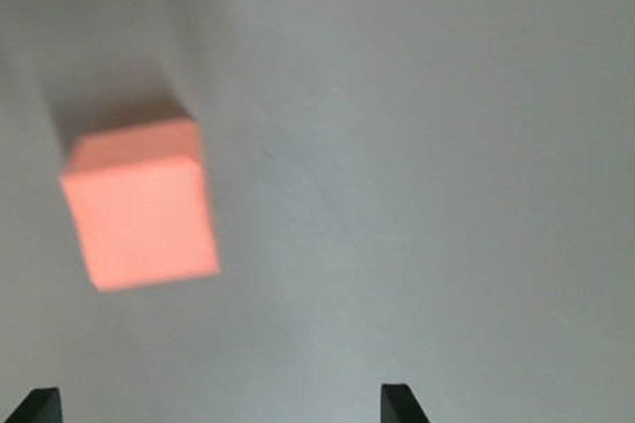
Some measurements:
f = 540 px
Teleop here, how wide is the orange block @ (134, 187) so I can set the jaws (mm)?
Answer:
60
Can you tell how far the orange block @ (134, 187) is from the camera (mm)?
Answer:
233
